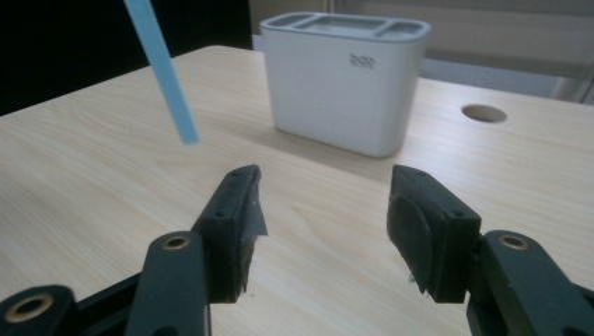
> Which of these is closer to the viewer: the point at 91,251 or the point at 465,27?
the point at 91,251
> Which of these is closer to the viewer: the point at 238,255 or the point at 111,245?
the point at 238,255
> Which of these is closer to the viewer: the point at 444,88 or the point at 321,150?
the point at 321,150
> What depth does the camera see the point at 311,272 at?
approximately 7.7 inches
